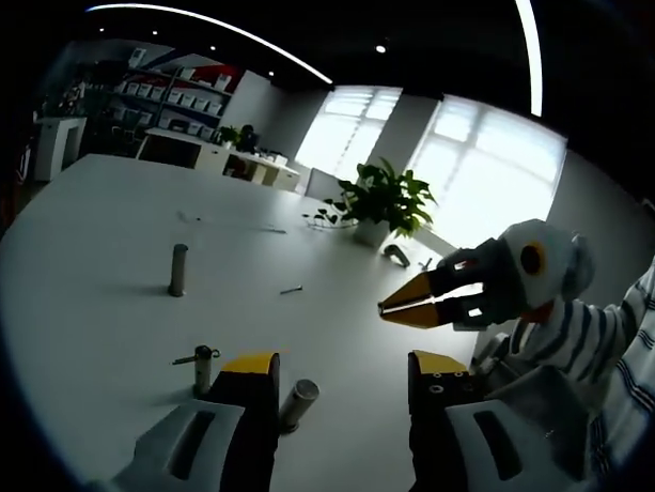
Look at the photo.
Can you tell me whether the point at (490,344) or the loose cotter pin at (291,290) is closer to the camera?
The loose cotter pin at (291,290)
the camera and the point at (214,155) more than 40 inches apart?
Yes
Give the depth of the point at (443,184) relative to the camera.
92.3 inches
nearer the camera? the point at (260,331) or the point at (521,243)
The point at (521,243)
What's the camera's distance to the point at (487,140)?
77.2 inches
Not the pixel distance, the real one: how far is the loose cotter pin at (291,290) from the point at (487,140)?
111.5 inches
